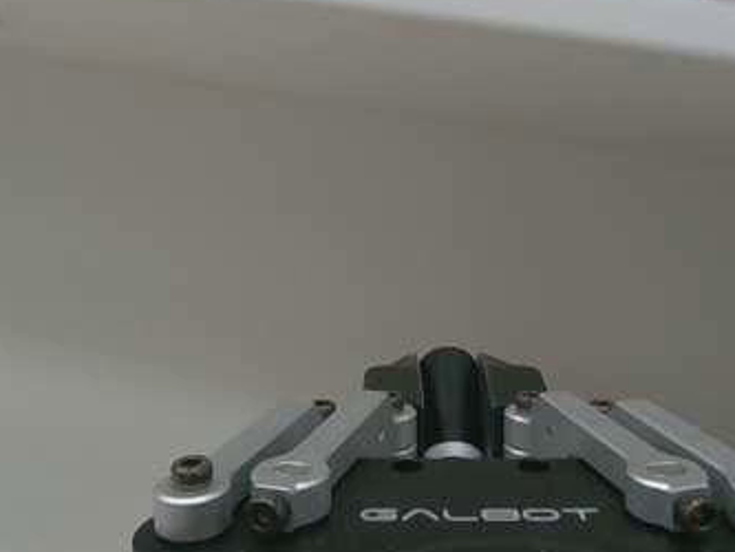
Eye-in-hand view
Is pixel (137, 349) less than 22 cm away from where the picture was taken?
No.

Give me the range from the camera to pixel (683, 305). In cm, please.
47.2 cm.

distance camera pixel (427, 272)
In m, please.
0.503 m.

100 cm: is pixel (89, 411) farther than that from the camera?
No.

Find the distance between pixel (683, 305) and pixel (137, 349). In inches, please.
12.8 in.

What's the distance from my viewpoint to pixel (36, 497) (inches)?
22.3 in.

